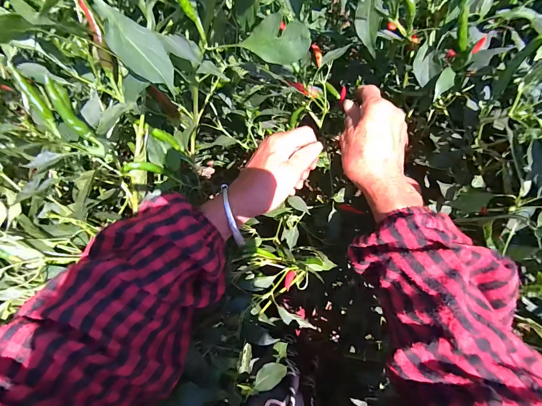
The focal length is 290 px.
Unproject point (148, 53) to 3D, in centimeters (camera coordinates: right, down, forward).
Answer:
(-7.1, -8.8, 17.1)

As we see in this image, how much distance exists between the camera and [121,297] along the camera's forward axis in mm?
224

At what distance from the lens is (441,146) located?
0.312 meters

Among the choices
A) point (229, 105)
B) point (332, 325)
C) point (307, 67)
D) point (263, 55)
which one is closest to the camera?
point (263, 55)

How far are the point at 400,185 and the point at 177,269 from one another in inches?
8.51

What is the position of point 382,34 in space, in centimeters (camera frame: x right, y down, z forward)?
(11.9, -18.0, 31.3)

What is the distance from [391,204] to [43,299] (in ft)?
0.957

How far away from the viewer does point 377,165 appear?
0.937ft

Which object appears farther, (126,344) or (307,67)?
(307,67)

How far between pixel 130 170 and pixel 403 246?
0.791ft

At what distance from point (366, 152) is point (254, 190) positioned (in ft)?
0.385

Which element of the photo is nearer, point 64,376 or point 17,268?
point 64,376

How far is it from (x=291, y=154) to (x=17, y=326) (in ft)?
0.858

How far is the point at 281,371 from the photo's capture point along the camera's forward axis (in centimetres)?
29.8

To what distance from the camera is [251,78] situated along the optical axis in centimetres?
36.6

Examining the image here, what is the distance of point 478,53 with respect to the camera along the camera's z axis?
0.273m

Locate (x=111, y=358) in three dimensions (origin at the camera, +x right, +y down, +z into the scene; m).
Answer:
(-0.112, 0.110, 0.206)

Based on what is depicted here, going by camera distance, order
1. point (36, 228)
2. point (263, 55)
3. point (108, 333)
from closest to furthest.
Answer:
point (263, 55), point (108, 333), point (36, 228)

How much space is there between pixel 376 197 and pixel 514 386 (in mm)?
160

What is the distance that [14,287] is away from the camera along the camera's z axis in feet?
0.830

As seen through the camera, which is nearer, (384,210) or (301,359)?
(384,210)

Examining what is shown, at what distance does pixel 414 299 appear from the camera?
0.229 metres

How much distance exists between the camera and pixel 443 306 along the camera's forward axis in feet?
0.663
